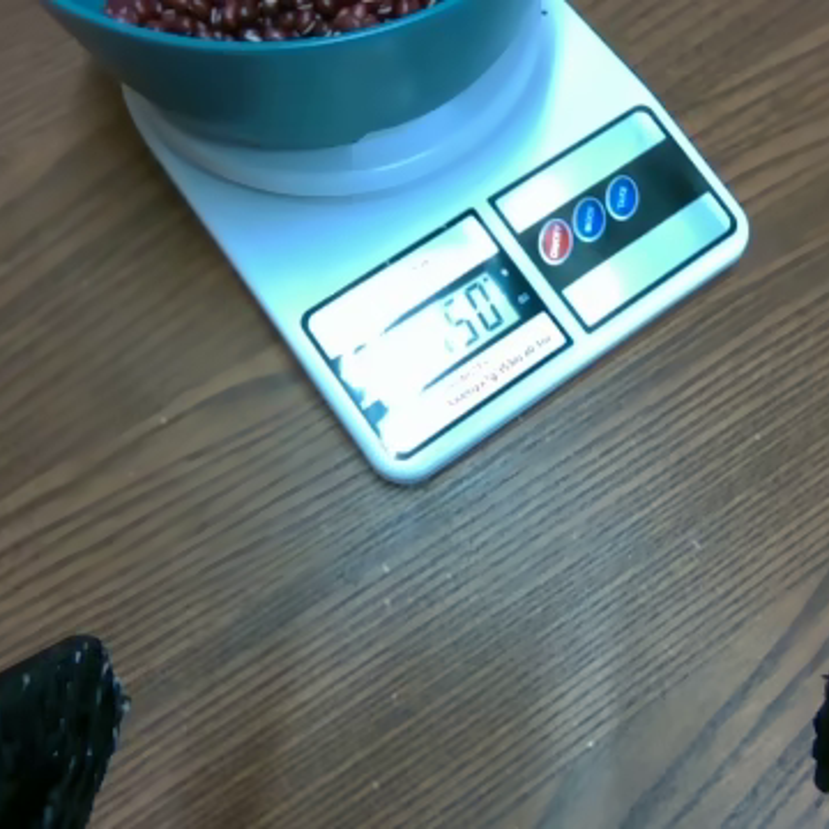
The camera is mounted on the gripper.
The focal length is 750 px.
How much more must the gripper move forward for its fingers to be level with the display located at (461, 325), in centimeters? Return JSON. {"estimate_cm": 15.5}
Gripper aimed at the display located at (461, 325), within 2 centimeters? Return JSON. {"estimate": true}
